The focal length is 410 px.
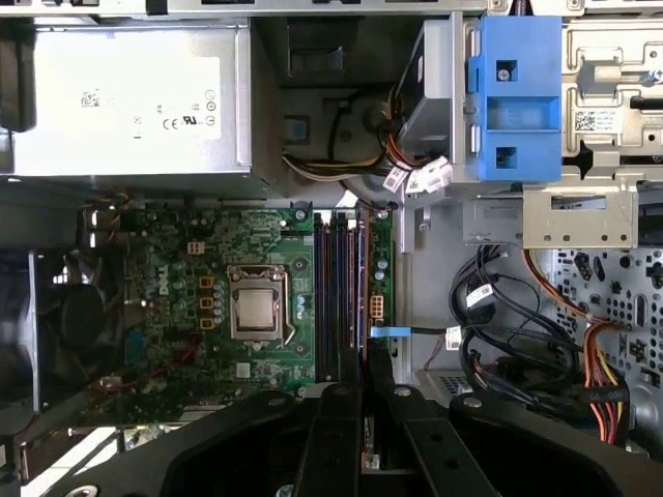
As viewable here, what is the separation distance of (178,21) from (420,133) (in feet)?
0.537

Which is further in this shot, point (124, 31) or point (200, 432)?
point (124, 31)

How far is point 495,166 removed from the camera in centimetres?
20.4

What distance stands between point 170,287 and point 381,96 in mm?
254

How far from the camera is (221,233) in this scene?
0.362m

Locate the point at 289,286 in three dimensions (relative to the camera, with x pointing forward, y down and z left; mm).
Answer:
(361, 29, 38)

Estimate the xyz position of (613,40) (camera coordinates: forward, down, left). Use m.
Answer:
(0.209, -0.110, -0.145)

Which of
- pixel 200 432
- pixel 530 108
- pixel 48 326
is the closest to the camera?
pixel 200 432

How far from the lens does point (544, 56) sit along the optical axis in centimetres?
20.2

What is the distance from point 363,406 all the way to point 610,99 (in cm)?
20.8

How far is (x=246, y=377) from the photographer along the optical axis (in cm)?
36.8

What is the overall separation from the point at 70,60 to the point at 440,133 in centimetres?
22.7

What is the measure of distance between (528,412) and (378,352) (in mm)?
62

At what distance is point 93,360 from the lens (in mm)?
278

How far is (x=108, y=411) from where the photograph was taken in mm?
317

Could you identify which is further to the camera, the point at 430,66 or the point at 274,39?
the point at 274,39

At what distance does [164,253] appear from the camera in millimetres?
363

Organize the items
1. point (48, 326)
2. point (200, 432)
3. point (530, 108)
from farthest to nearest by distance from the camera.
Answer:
1. point (48, 326)
2. point (530, 108)
3. point (200, 432)

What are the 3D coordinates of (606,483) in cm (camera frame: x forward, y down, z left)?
(7.6, 4.3, -5.1)

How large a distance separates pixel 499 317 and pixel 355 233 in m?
0.156

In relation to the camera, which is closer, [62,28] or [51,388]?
[62,28]

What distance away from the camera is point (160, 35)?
215mm

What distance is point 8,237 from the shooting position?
0.232m
